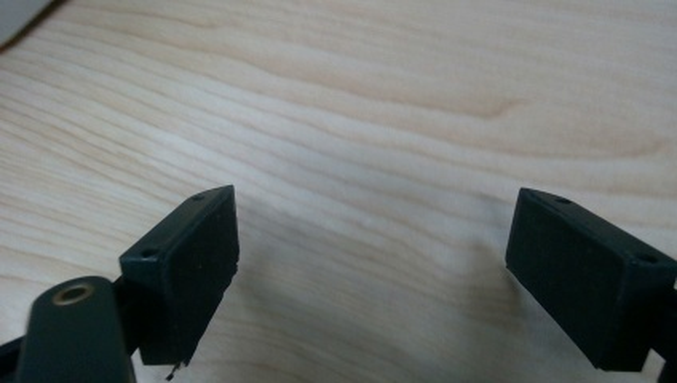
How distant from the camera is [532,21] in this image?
6.08 inches

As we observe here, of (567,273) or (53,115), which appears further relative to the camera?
(53,115)

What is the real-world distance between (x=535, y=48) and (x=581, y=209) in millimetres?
100

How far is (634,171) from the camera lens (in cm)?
11.9

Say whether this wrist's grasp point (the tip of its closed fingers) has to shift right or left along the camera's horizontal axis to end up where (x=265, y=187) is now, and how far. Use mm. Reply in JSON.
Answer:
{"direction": "left", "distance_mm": 34}

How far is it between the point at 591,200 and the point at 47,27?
239 mm

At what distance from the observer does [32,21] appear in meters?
0.164

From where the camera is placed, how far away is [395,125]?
0.428ft

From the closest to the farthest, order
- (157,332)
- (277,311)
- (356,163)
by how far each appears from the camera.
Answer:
(157,332) → (277,311) → (356,163)

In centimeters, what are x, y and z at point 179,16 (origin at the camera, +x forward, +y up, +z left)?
(16.3, 8.2, 7.5)

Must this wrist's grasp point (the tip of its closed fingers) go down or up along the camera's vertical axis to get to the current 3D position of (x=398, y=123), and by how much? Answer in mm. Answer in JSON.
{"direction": "up", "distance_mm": 32}

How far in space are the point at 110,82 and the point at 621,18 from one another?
0.225 m

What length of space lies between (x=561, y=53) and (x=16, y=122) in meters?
0.224

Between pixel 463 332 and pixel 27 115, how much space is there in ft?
0.587

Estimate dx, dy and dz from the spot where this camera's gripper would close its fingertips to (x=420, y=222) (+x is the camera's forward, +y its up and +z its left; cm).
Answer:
(0.0, -0.4, -1.8)

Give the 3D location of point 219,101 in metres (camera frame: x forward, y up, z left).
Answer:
(0.138, 0.036, 0.047)

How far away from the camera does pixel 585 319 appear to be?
6.8cm

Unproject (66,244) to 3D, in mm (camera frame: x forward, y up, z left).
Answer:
(113, -18, 89)

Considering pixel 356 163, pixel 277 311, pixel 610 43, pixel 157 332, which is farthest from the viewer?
pixel 610 43

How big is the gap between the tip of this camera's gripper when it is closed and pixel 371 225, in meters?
0.005

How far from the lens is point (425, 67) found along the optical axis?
143 mm

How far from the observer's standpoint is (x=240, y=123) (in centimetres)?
13.3

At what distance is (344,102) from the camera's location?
13.6 centimetres

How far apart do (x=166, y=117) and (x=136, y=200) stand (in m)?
0.036

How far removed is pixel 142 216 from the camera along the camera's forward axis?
0.117m

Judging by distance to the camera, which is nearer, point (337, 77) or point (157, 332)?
point (157, 332)

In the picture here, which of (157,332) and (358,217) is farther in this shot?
(358,217)
